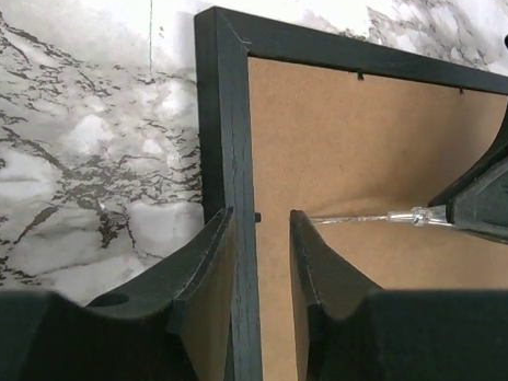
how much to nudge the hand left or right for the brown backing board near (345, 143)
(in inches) 1.6 to the right
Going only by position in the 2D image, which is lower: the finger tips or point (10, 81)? the finger tips
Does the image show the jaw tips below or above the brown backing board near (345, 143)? below
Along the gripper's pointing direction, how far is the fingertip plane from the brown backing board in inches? 2.8
